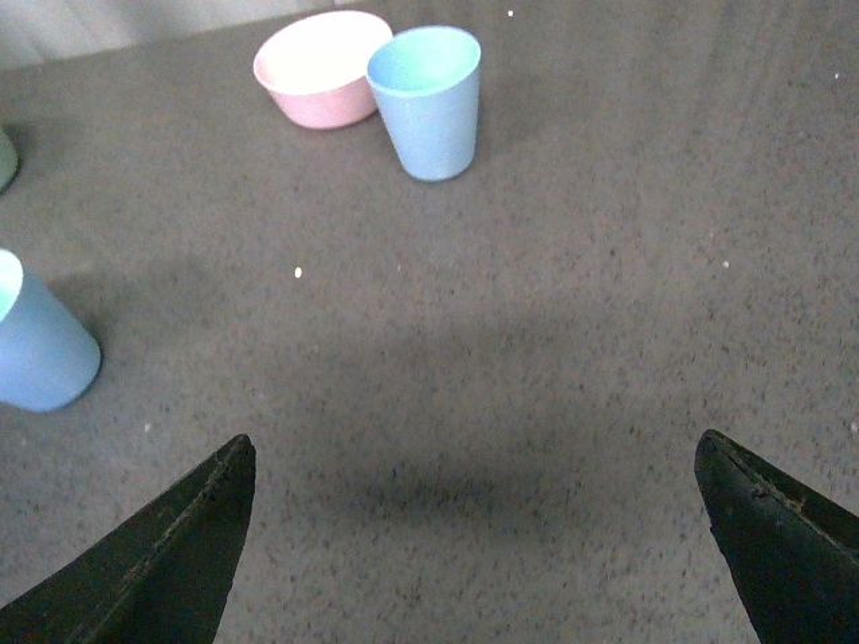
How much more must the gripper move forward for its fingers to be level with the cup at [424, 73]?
34.8 cm
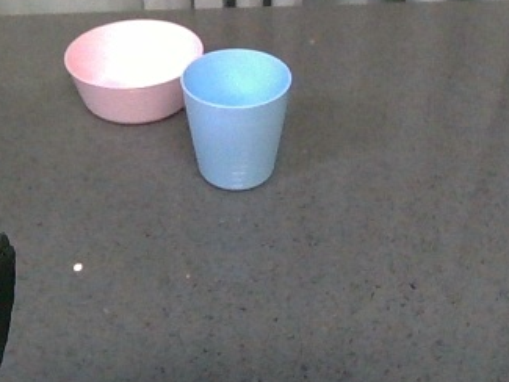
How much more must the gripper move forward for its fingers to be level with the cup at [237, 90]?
33.7 cm
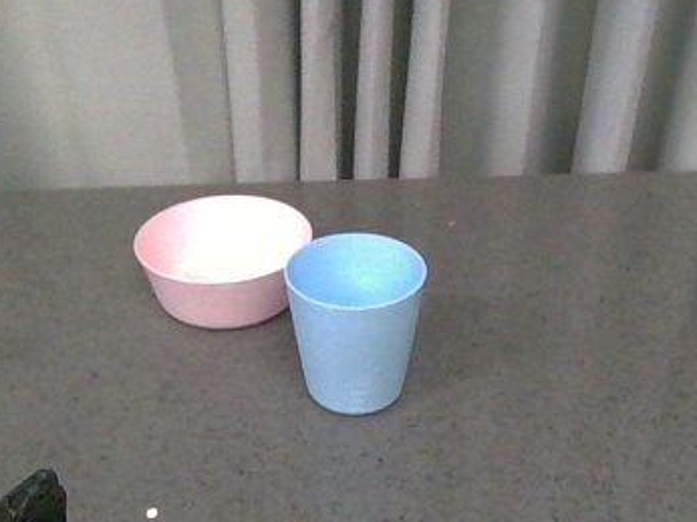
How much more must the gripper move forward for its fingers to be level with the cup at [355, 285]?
33.8 cm
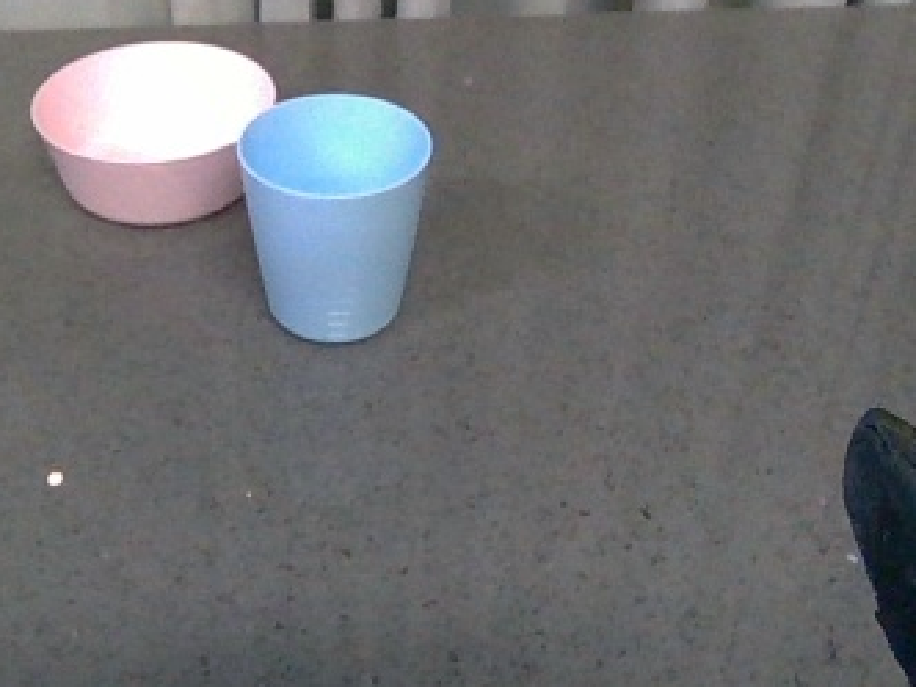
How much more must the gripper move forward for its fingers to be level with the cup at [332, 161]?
33.8 cm
